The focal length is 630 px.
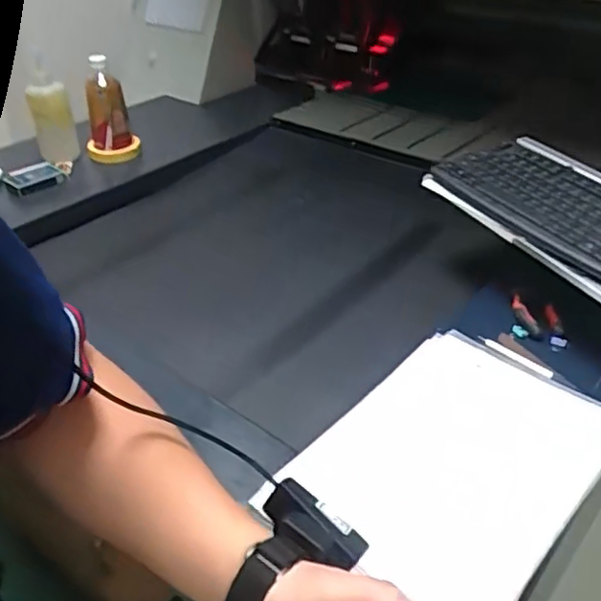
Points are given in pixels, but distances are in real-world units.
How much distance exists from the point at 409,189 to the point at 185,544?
2.865 ft

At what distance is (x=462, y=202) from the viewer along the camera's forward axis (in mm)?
816

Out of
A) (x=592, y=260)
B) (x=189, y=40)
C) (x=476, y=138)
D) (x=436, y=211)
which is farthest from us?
(x=189, y=40)

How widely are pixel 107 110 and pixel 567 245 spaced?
0.87 meters

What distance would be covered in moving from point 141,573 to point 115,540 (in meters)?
0.84

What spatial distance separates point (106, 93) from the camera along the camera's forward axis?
1179 millimetres

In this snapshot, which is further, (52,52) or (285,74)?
(285,74)

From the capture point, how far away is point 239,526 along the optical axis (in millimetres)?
385

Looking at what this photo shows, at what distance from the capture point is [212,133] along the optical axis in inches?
61.60

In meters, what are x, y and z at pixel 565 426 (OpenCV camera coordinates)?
(0.282, 0.134, 0.674)

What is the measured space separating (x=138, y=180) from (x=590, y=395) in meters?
0.93

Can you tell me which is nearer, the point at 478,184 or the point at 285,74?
the point at 478,184

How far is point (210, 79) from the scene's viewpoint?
5.615 ft

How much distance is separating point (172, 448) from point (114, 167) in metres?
0.95

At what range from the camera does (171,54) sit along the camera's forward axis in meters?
1.57

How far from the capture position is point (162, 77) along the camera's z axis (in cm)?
159.3

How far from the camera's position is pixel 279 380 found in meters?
0.87

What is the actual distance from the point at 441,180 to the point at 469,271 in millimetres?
144

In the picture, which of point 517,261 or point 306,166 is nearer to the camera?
point 517,261

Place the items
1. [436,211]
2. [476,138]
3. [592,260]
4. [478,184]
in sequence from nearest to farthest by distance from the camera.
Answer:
[592,260]
[478,184]
[436,211]
[476,138]

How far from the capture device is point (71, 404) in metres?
0.39

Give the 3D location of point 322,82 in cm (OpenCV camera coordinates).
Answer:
(5.5, -53.4, 155.2)

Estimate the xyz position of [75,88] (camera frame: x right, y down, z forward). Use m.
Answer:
(-0.421, -0.396, 1.183)
